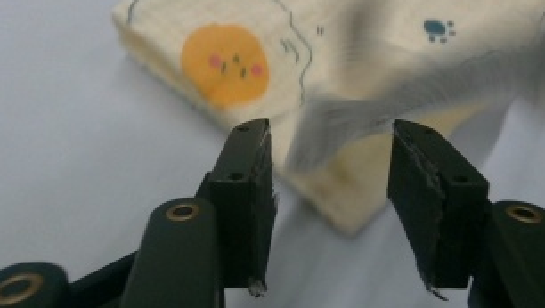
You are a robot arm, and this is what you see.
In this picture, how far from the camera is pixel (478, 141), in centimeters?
~15.2 cm.
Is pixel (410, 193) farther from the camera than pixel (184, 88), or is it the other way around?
Pixel (184, 88).
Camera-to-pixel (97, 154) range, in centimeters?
~15.1 cm.
